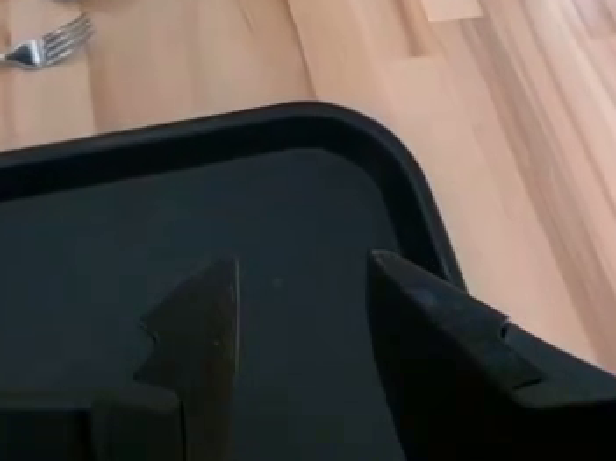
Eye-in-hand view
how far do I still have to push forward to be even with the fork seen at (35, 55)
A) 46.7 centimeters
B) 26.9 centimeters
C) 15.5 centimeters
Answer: B
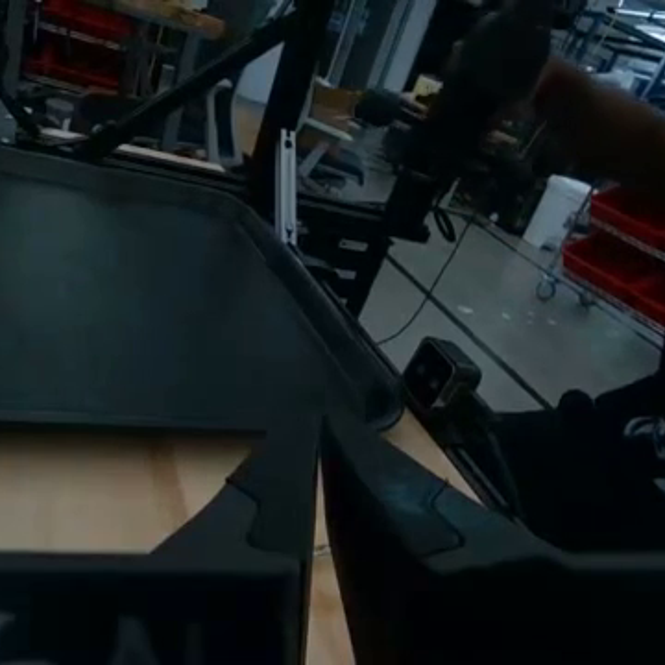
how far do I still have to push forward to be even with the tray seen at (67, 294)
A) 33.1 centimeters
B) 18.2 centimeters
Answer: A
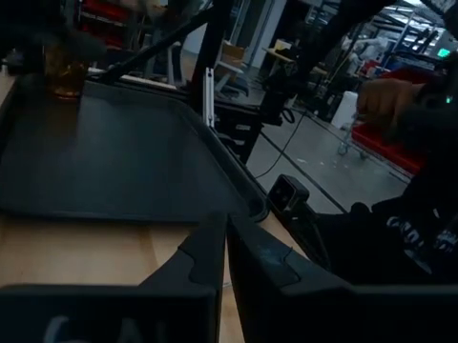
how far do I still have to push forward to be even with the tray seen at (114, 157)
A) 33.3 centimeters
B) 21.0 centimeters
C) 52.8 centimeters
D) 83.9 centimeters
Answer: A
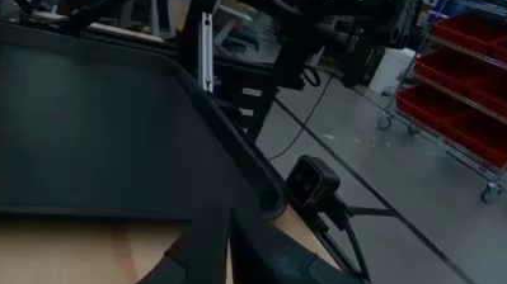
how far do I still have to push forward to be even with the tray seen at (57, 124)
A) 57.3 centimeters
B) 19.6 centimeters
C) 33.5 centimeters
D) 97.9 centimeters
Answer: C
